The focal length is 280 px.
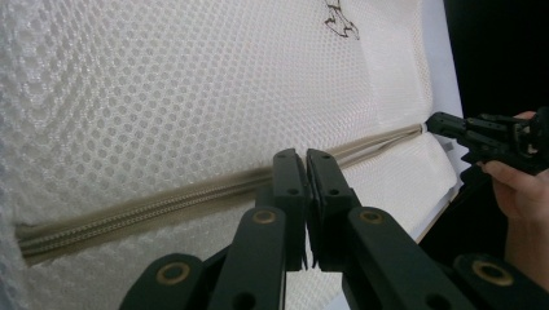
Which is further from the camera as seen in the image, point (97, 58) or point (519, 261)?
point (519, 261)

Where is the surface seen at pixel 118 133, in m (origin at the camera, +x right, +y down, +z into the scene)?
(-0.048, -0.006, 0.086)

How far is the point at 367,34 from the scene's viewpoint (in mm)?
255

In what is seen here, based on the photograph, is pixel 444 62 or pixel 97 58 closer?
pixel 97 58

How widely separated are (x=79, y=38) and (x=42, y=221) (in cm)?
5.3

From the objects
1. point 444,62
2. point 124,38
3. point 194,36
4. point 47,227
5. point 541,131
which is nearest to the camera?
point 47,227

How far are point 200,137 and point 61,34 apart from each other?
5.1 cm

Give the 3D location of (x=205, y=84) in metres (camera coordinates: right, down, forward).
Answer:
(-0.028, -0.029, 0.117)

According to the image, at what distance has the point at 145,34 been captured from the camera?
0.318 feet

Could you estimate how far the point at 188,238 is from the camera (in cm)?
9.6

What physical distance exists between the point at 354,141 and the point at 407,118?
0.383 feet

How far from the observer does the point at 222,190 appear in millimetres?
113

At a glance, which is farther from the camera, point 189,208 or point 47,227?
point 189,208

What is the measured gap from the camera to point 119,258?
8.1 centimetres

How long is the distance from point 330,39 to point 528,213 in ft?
1.058

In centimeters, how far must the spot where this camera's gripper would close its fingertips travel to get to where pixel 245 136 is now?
3.5

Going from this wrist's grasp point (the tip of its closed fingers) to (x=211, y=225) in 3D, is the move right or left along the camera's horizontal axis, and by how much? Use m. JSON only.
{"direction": "left", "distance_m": 0.034}

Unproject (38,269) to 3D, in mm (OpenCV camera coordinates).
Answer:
(-58, 29, 69)

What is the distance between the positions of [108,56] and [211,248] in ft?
0.240

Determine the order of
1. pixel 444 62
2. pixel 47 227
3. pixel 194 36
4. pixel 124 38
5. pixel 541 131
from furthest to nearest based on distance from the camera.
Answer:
1. pixel 444 62
2. pixel 541 131
3. pixel 194 36
4. pixel 124 38
5. pixel 47 227

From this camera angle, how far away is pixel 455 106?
47.6 centimetres

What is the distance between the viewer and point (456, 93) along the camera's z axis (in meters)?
0.489

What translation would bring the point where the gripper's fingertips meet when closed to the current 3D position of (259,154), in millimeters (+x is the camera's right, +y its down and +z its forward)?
(-17, -7, 26)

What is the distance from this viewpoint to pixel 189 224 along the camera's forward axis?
0.320 ft

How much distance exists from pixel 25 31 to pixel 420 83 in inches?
13.94

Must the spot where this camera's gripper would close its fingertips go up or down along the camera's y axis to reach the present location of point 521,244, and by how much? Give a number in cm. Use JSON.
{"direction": "down", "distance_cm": 11.1}

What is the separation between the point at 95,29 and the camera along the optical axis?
86 mm
